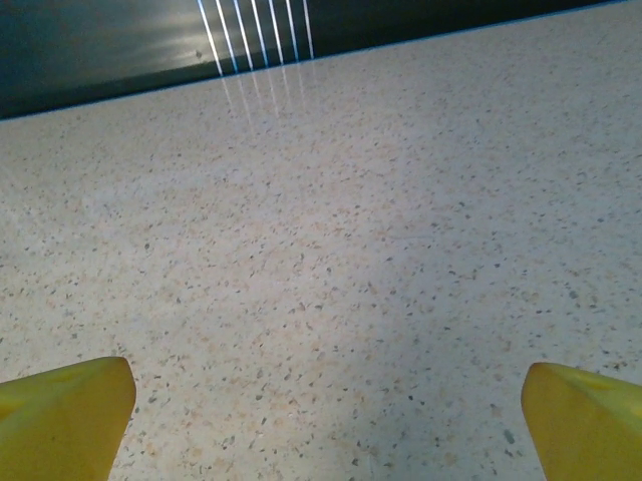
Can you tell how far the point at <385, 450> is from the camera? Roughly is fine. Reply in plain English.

Its depth is about 162 mm.

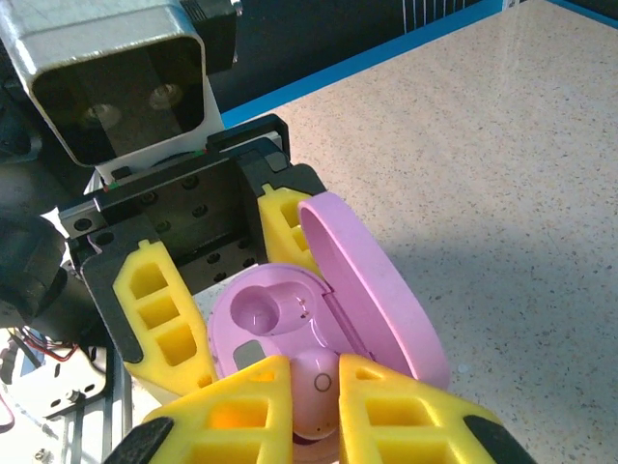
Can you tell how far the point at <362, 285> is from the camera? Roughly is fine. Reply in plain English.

Its depth is about 85 mm.

